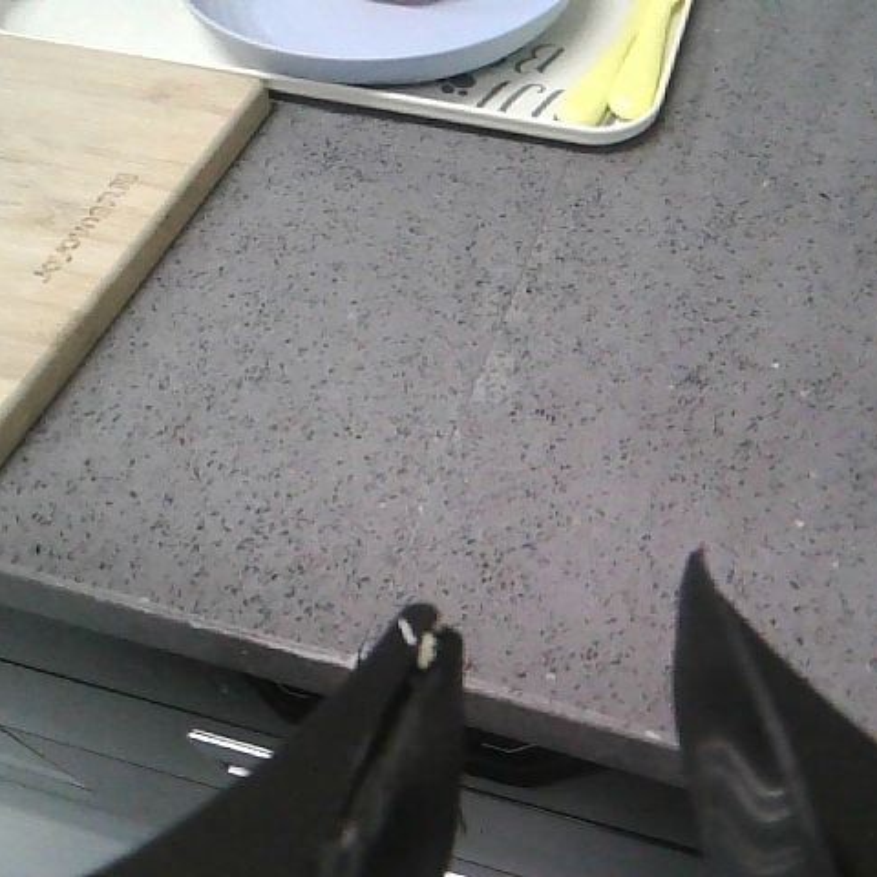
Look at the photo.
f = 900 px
Going by the hand-eye camera, the hand must shift toward the plate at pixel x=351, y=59 up.
Relative to the gripper, the plate is on the left.
In the gripper's forward direction, the gap from the tips to the plate measures 37 cm.
